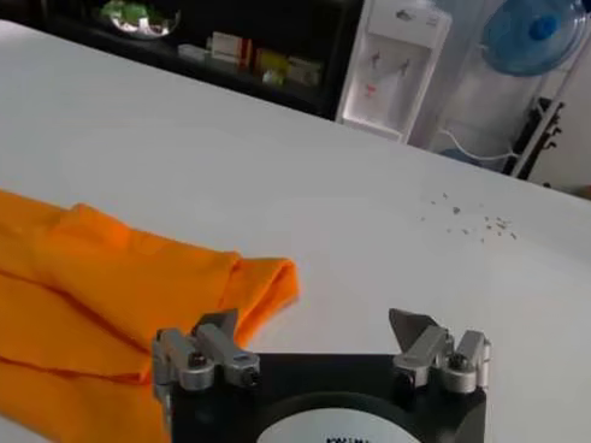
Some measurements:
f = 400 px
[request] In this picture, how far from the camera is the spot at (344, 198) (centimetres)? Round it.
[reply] ~46 cm
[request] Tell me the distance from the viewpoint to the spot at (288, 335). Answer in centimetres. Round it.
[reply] ~30 cm
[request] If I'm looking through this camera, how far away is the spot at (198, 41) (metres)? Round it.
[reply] ~1.97 m
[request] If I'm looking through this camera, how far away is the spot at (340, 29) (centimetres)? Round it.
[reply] ~145 cm
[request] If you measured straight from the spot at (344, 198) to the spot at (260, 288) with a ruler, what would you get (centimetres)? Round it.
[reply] ~19 cm
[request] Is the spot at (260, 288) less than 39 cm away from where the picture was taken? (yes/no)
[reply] yes
